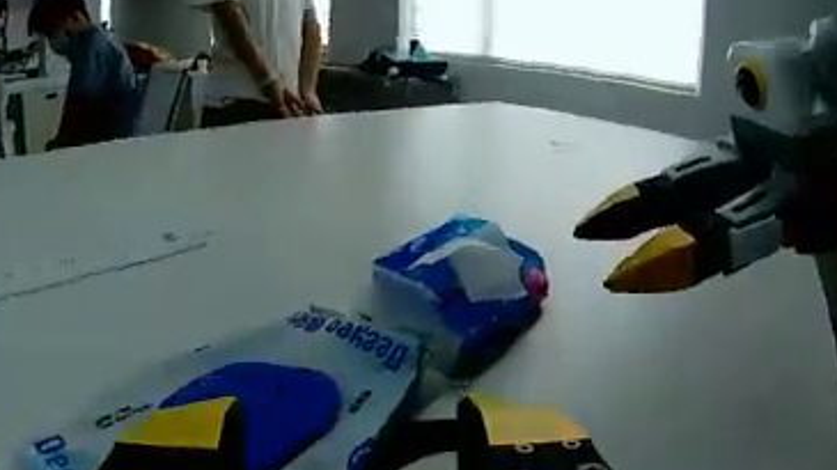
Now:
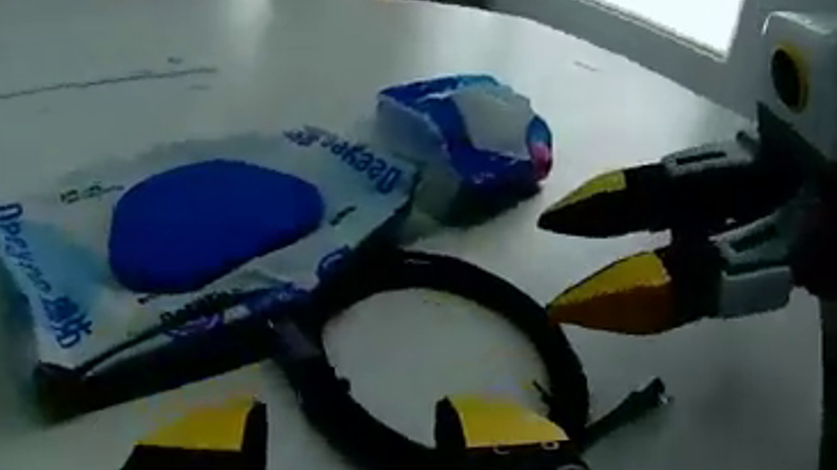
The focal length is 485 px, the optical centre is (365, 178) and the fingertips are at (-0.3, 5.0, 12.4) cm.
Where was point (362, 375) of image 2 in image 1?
out of view
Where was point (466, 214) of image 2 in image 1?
[474, 364]
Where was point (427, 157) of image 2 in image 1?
[429, 326]
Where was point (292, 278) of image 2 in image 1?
out of view
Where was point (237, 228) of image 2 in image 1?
[266, 433]
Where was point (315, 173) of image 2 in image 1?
[326, 360]
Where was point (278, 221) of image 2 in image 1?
[302, 420]
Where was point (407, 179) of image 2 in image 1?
[413, 354]
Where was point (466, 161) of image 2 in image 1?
[465, 316]
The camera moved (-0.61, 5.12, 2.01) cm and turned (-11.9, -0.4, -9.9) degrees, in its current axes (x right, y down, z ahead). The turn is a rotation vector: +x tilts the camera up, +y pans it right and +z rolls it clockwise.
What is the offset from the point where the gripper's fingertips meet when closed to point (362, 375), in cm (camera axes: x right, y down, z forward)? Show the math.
Same point in image 1: out of view, so can't triangulate
Depth by eye: about 18.7 cm
Right of the camera: about -0.1 cm
Down from the camera: about 8.1 cm
Offset = (right, down, depth) - fingertips = (-0.1, 8.1, 18.7) - (-0.3, 5.0, 12.4) = (0.2, 3.1, 6.3) cm
Between the fingers? no
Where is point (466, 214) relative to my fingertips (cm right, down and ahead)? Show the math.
Same point in image 1: (474, 364)
Lens distortion: too large to triangulate
Depth by eye: about 31.7 cm
Right of the camera = (x - centre x) * depth / focal length = (466 - 365) * 31.7 / 485 = 6.6 cm
Down from the camera = (y - centre y) * depth / focal length = (214 - 178) * 31.7 / 485 = 2.4 cm
Offset = (right, down, depth) - fingertips = (6.6, 2.4, 31.7) - (-0.3, 5.0, 12.4) = (6.9, -2.6, 19.3) cm
Between the fingers? no
